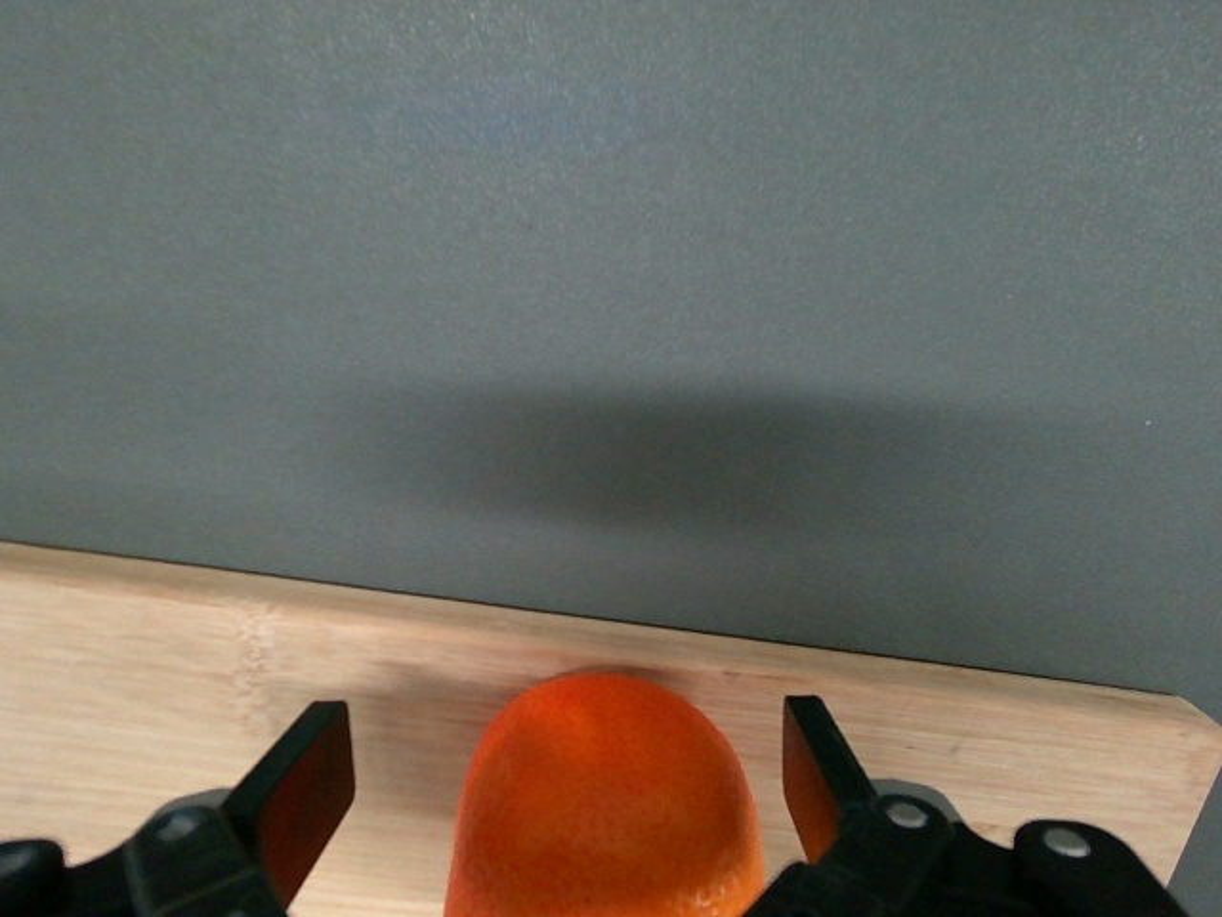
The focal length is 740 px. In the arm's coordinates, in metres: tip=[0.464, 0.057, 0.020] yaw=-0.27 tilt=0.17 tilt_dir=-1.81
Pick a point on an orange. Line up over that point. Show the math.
Orange: pixel (608, 791)
Spot straight below the gripper: (570, 746)
Gap right in the image ≈ 0.009 m
Gap up in the image ≈ 0.011 m (as if seen from straight overhead; perspective puts the point's pixel below the landing spot)
Image right, in the arm's axes = (cos(yaw), sin(yaw)) = (cos(-0.27), sin(-0.27)) = (0.964, -0.267)
Image up, in the arm's axes = (-sin(yaw), cos(yaw)) = (0.267, 0.964)
Move = gap right × image right + gap up × image up = 0.009 × (0.964, -0.267) + 0.011 × (0.267, 0.964) = (0.012, 0.008) m
New position = tip + move = (0.464, 0.057) + (0.012, 0.008) = (0.476, 0.065) m
Length of the move = √(0.012² + 0.008²) = 0.014 m
Lined up already (within 0.02 m)? 0.014 < 0.02, so yes
